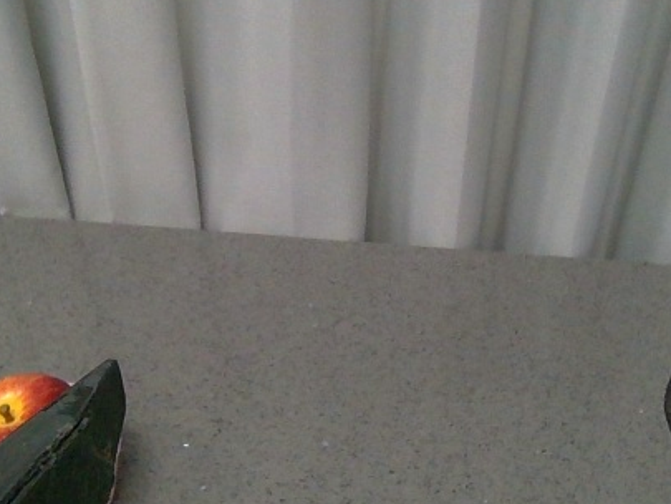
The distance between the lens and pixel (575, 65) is 23.4 in.
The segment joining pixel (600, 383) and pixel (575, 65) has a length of 11.1 in.
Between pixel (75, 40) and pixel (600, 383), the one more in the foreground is pixel (600, 383).
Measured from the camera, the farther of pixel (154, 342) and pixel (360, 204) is pixel (360, 204).
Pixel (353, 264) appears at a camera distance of 25.6 in.
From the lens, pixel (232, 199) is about 27.3 in away.
